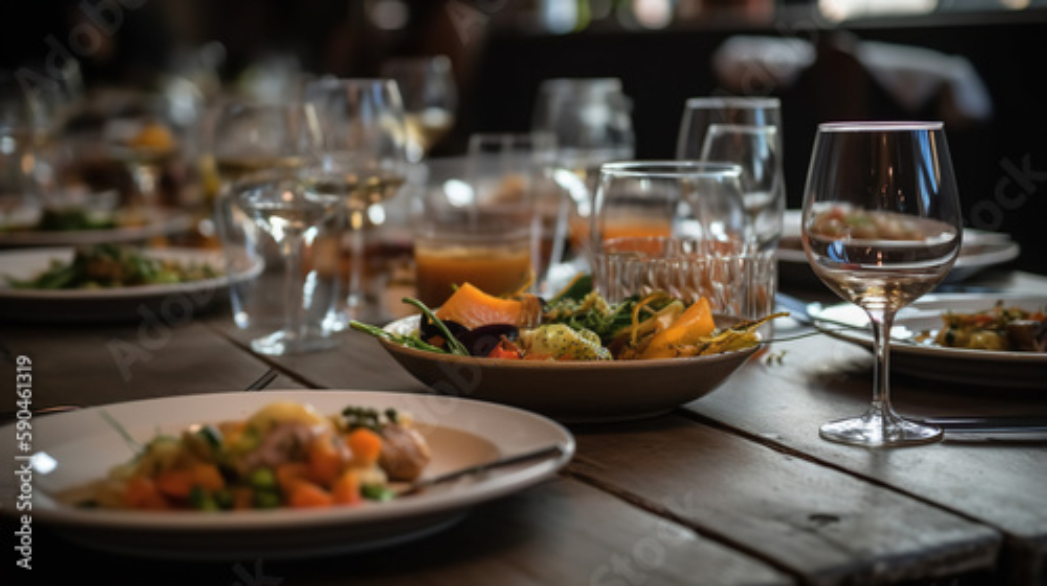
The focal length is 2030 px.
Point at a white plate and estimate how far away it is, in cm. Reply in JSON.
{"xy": [962, 268], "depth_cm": 174.1}
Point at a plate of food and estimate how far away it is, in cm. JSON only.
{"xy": [570, 352], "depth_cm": 123.6}
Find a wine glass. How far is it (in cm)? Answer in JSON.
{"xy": [882, 243], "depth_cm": 117.6}
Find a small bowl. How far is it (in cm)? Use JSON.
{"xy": [572, 379], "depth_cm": 118.2}
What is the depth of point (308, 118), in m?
1.79
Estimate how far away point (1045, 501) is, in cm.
107.8
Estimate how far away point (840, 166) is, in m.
1.19
